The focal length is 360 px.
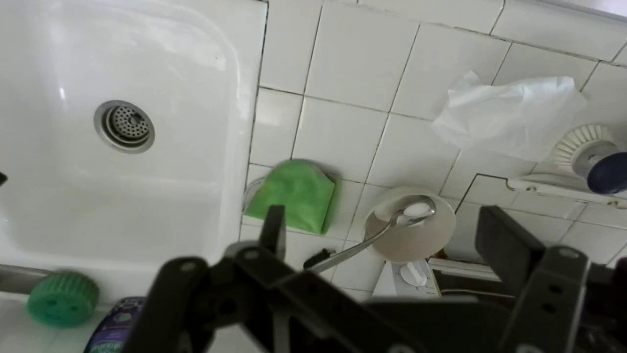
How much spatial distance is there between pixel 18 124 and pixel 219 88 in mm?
329

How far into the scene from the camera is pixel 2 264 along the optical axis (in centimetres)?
59.3

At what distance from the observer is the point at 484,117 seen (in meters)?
0.41

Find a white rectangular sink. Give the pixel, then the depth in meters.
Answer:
(195, 117), 0.661 meters

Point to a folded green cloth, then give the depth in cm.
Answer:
(294, 195), 50.6 cm

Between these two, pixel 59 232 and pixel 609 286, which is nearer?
pixel 609 286

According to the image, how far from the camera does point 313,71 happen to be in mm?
428

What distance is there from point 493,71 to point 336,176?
0.23m

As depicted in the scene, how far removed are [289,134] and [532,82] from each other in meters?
0.28

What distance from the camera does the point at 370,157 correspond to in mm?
491

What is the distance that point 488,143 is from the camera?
456 millimetres

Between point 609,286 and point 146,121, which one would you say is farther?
point 146,121

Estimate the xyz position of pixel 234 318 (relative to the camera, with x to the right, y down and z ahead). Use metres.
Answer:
(-0.026, 0.045, 0.115)

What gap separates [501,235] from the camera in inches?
5.47

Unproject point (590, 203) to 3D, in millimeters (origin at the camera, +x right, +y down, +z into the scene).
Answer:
(414, 40, 538)

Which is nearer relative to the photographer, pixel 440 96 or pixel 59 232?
pixel 440 96

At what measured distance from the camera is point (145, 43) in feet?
1.93

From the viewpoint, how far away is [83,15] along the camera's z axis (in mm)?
561

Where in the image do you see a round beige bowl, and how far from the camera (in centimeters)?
(411, 240), 51.8 centimeters

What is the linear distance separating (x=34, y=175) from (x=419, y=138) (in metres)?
0.67

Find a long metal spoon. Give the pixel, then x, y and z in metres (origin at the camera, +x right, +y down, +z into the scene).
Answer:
(357, 248), at (0.058, 0.097, 0.490)
